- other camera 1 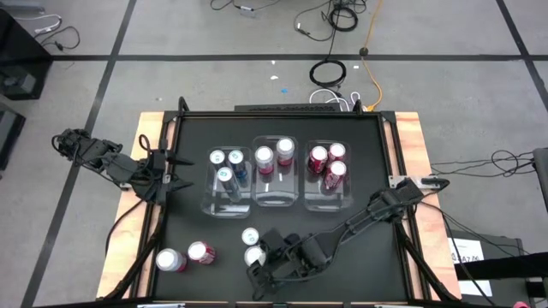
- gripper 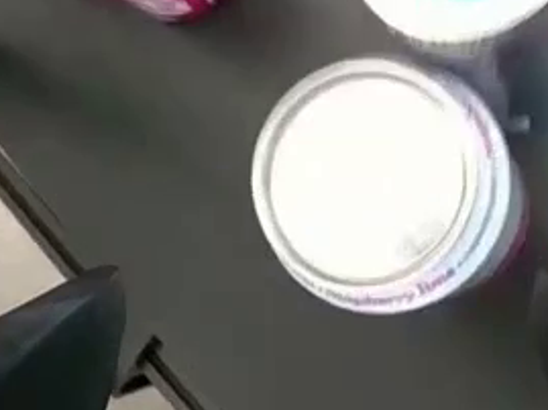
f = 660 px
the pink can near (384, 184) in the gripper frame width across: 6.3 cm
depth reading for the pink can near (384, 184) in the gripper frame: 16.1 cm
